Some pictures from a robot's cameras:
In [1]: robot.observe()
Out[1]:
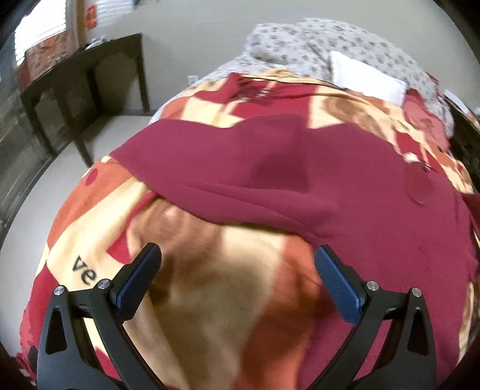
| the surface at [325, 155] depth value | 20.6 cm. |
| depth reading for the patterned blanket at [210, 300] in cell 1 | 12.4 cm. |
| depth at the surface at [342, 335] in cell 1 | 10.5 cm. |
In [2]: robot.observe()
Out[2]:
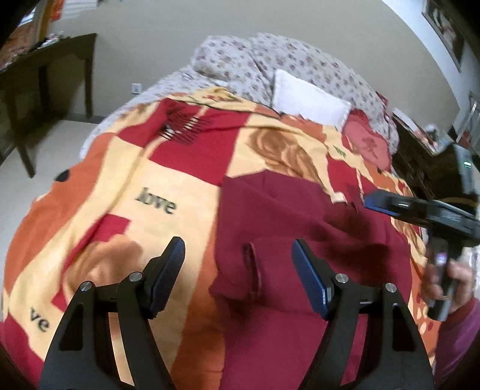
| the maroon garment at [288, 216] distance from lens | 23.8 cm. |
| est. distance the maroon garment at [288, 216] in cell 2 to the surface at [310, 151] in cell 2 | 26.0 cm. |
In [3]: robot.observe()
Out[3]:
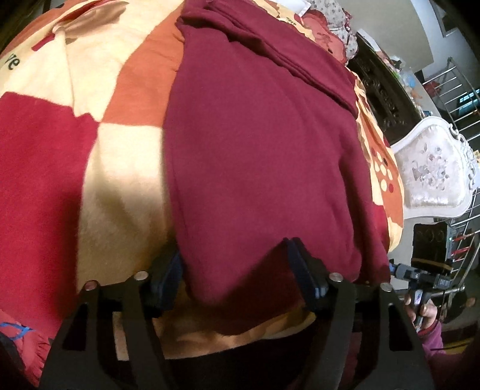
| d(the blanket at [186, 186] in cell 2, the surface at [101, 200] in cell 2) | 12.3 cm. |
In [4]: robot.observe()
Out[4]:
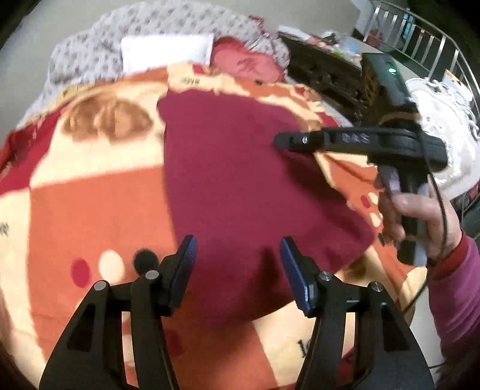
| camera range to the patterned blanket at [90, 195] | 17.3 cm. |
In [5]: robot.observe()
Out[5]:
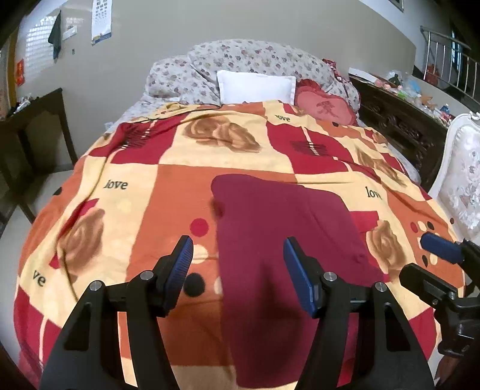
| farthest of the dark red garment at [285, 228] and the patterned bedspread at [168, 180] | The patterned bedspread. |
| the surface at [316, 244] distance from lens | 19.4 cm. |
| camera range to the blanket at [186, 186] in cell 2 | 24.6 cm. |
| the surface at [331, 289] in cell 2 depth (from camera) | 6.6 cm. |
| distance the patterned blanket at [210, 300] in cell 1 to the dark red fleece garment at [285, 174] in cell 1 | 12.7 cm. |
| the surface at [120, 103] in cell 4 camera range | 27.9 cm. |
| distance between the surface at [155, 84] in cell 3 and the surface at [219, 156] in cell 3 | 9.0 cm. |
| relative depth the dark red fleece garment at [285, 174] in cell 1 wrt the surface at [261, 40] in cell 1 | -46.8 cm. |
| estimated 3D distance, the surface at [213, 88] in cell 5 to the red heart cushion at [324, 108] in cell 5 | 60.0 cm. |
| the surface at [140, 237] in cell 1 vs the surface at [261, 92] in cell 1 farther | The surface at [261, 92] in cell 1. |
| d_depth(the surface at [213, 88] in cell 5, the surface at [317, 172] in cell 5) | 48.8 cm. |
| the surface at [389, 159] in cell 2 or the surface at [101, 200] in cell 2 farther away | The surface at [389, 159] in cell 2. |
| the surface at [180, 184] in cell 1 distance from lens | 16.6 cm. |
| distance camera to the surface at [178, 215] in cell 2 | 22.1 cm. |
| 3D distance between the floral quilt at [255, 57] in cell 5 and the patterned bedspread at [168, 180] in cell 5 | 90.3 cm. |
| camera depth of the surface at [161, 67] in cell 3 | 13.4 cm. |
